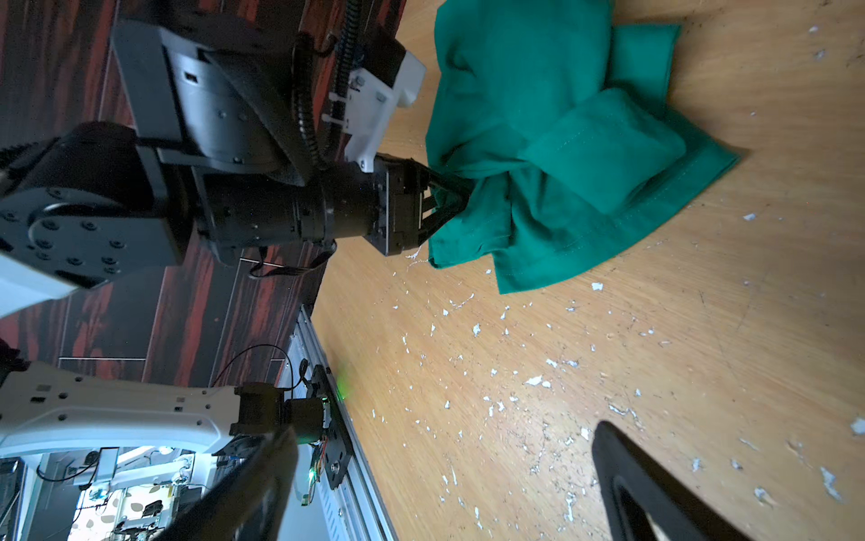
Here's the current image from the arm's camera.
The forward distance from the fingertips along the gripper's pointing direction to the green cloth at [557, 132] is 15.3 centimeters.
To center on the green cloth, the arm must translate right.
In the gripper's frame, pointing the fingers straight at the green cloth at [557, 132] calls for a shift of 8.2 centimeters to the right and 7.1 centimeters up.
